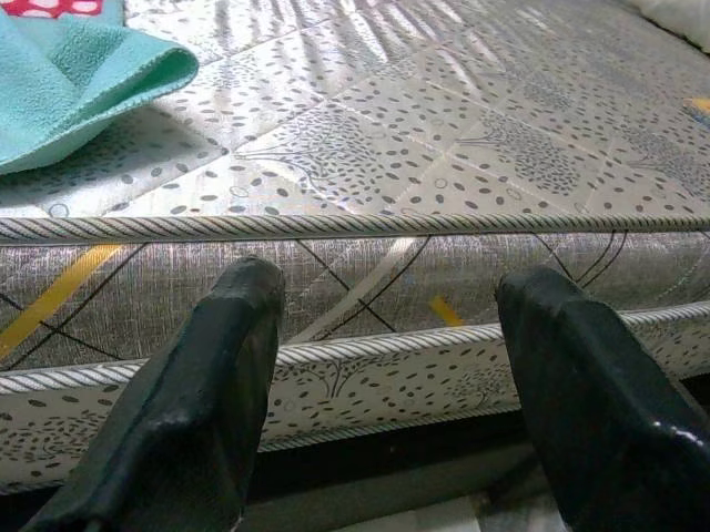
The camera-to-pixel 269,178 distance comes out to 0.27 m.
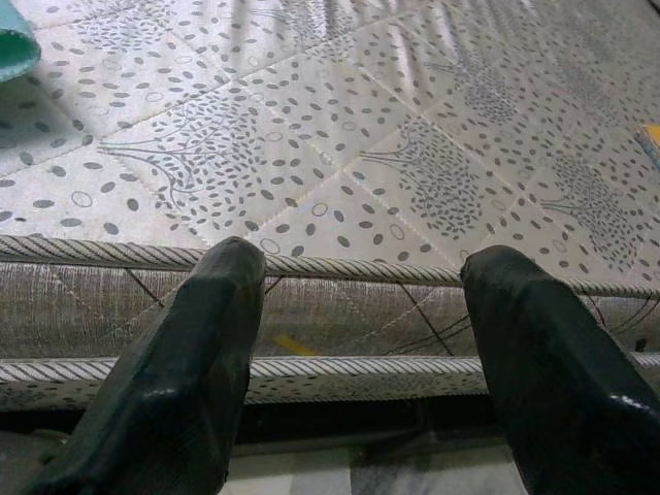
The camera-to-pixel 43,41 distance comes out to 0.27 m.
